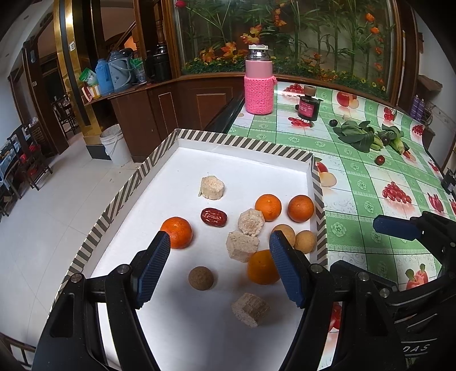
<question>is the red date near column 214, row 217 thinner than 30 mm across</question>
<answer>yes</answer>
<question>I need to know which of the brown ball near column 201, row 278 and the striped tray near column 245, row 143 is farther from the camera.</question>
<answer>The more distant is the striped tray.</answer>
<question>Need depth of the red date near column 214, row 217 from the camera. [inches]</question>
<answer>Its depth is about 7.2 in.</answer>
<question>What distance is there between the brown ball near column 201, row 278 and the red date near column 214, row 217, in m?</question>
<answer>I'd say 0.067 m.</answer>
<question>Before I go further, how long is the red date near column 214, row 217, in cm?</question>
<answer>About 2.8 cm.</answer>
